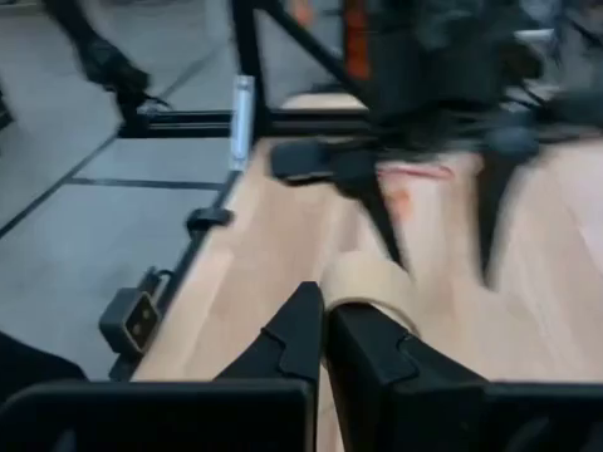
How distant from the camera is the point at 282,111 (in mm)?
747

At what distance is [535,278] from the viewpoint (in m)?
0.409

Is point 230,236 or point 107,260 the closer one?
point 230,236

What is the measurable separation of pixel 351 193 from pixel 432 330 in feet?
0.649

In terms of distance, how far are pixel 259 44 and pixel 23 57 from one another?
5.329 m

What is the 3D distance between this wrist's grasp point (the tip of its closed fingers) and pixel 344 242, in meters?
0.364

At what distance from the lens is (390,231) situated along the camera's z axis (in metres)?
0.236

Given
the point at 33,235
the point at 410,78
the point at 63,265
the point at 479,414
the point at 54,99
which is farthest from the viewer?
the point at 54,99

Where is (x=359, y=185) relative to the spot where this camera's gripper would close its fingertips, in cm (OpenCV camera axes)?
(2.6, -4.2, 11.6)

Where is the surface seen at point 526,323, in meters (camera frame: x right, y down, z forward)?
(0.199, 0.086, 0.369)

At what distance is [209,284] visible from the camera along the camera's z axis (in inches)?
17.19

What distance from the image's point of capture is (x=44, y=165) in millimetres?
2586

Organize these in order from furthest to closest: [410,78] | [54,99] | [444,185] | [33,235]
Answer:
[54,99] > [33,235] > [444,185] > [410,78]

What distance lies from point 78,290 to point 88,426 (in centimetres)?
184.8

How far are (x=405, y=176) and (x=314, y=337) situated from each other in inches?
20.54

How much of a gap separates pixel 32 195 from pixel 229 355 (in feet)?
8.034

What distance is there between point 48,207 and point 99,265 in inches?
27.37

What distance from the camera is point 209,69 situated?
3.405 m

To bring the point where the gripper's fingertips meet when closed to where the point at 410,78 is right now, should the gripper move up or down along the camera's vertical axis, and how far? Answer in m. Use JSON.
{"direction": "up", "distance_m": 0.094}

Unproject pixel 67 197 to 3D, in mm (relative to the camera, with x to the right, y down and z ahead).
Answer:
(-1315, -158, 2224)

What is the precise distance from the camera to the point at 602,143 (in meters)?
0.591

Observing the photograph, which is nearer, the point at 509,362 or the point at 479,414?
the point at 479,414

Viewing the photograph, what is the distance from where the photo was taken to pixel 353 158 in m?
0.228

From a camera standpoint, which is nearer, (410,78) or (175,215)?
(410,78)

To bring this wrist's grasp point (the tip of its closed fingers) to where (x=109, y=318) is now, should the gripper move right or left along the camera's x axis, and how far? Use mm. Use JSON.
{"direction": "left", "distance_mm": 169}

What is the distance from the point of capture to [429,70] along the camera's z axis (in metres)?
0.203

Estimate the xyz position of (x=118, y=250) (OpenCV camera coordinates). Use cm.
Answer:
(-83.3, 11.2, 182.0)
